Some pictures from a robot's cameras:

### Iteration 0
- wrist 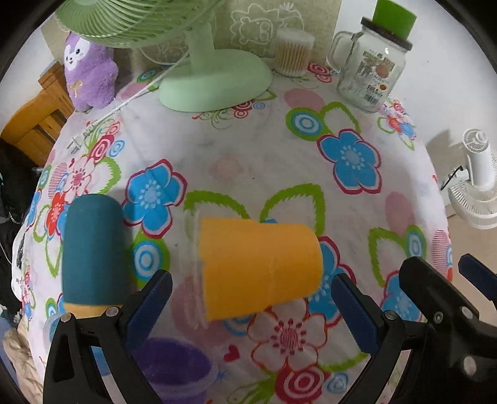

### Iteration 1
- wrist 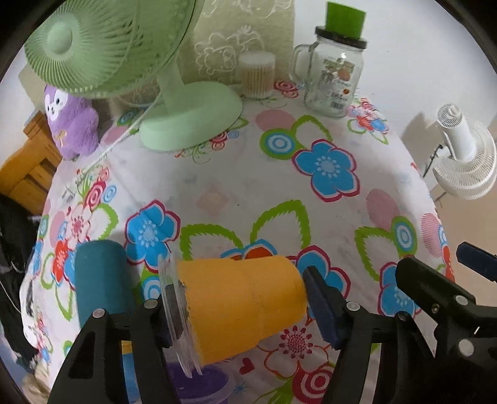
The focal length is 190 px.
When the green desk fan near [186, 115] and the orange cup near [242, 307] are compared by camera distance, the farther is the green desk fan.
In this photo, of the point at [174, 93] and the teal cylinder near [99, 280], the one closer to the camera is the teal cylinder near [99, 280].
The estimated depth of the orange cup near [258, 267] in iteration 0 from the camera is 9.3 cm.
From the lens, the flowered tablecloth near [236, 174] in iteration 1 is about 21.2 cm away.
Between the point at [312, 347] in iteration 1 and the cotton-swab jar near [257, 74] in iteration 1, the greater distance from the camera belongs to the cotton-swab jar near [257, 74] in iteration 1.
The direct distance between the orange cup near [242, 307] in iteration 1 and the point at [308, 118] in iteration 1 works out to 26.9 cm.
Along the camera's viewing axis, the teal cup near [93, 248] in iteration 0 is 11.0 cm out.
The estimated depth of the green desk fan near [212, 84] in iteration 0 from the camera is 20.1 cm.
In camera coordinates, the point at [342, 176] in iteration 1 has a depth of 20.5 cm.
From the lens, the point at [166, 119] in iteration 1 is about 23.5 cm away.
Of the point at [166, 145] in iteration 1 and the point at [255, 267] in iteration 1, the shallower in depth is the point at [255, 267] in iteration 1.
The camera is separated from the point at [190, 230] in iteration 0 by 16.2 cm.
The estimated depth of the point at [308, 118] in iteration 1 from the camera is 25.0 cm.
